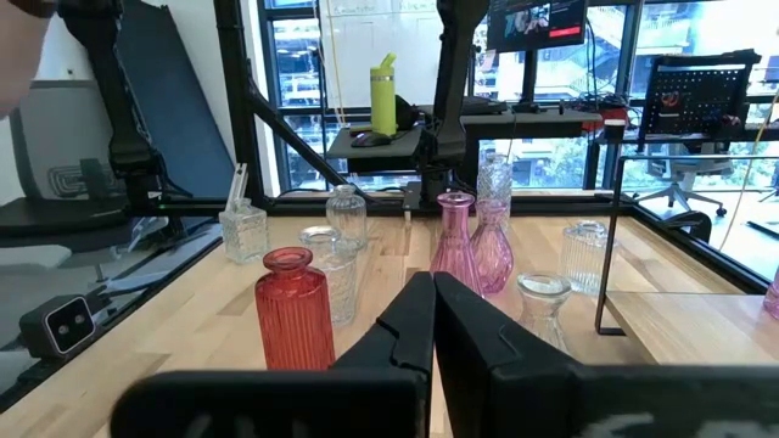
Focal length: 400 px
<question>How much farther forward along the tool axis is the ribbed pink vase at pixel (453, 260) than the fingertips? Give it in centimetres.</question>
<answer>25.0 cm in the pointing direction.</answer>
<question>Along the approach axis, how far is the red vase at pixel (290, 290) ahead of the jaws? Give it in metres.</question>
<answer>Close to 0.143 m.</answer>
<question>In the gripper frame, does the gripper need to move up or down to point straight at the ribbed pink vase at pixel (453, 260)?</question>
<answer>Move down.</answer>
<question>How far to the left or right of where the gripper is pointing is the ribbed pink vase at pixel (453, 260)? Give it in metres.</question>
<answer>Just about 0.042 m right.</answer>
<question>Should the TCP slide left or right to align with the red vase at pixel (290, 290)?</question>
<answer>Left.</answer>
